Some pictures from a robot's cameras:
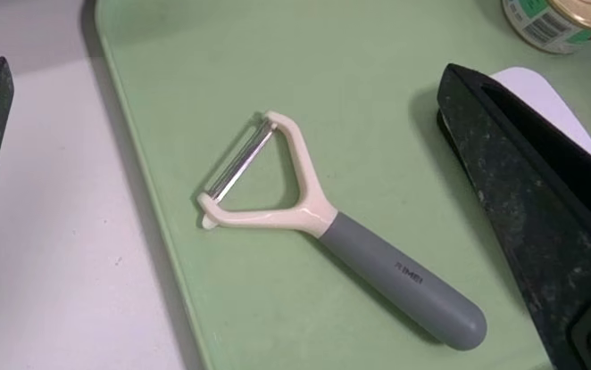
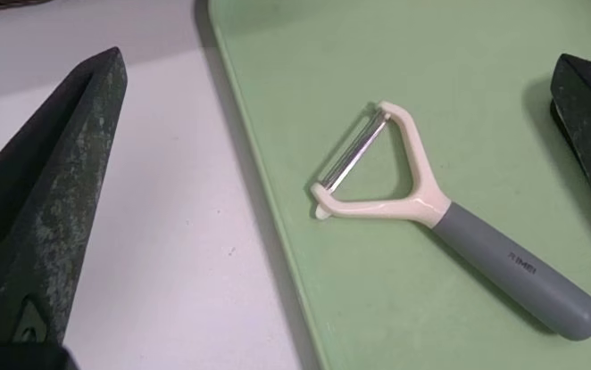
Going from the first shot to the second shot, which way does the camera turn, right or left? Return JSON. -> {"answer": "left"}
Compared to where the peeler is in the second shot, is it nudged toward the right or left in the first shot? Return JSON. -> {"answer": "left"}
